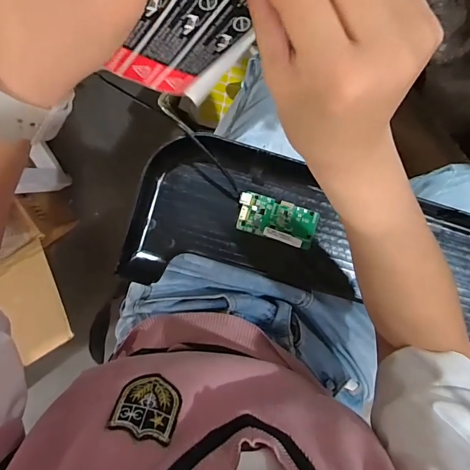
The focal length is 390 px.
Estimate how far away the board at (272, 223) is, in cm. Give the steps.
Edges: (239, 208), (315, 232)
True span ≈ 9.8 cm
Apparent span = √((315 - 239)² + (232 - 208)²) = 80 px
Depth = focal length · true span / apparent span = 390 · 9.8 / 80 = 47.8 cm
